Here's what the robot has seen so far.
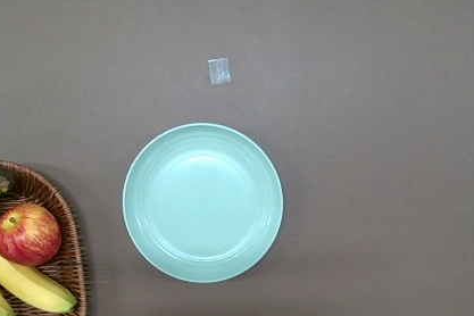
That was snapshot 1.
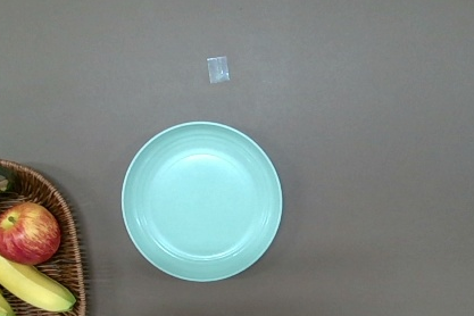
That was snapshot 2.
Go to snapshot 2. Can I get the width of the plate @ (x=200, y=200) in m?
Looks like 0.198 meters.
